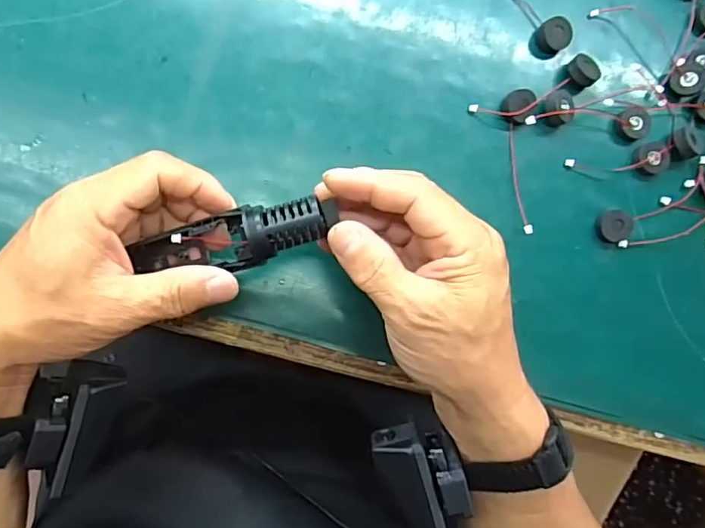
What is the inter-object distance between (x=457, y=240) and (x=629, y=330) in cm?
17.7

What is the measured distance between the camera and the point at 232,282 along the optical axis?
0.869ft

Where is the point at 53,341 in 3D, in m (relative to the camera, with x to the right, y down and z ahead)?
(-0.135, 0.035, 0.236)

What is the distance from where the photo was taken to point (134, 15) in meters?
0.316

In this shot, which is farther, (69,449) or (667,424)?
(667,424)

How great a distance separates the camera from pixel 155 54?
0.317m

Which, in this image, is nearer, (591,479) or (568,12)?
(568,12)

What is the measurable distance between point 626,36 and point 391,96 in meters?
0.166

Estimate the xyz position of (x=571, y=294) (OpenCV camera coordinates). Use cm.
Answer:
(14.2, 1.9, 34.8)

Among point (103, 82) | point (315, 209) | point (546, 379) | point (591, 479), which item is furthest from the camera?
point (591, 479)

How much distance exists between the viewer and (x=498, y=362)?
257 mm

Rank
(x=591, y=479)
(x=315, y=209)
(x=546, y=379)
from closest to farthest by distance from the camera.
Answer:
(x=315, y=209), (x=546, y=379), (x=591, y=479)

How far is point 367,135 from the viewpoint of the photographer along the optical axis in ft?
1.092

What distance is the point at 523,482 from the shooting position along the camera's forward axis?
0.903ft

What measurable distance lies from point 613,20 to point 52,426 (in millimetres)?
418

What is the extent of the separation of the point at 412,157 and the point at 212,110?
0.422 feet

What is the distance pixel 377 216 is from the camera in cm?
29.0

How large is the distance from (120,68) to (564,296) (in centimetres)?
31.4

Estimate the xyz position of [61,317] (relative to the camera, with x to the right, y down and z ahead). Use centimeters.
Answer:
(-12.9, 2.3, 23.2)

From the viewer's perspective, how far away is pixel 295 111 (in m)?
0.328

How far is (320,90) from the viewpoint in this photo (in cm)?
32.9

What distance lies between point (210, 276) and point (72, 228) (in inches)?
2.58

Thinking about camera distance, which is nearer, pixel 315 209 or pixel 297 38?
pixel 315 209
